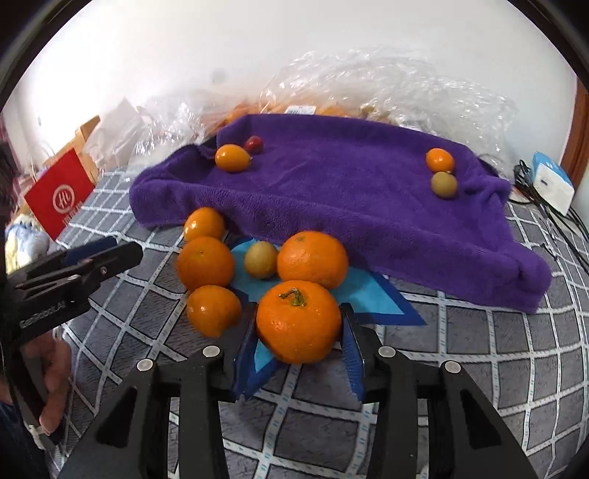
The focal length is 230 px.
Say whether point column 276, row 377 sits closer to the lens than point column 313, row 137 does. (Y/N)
Y
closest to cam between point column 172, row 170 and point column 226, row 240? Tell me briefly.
Point column 226, row 240.
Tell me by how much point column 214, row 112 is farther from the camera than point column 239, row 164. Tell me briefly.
About 80mm further away.
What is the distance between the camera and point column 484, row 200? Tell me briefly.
That's 152mm.
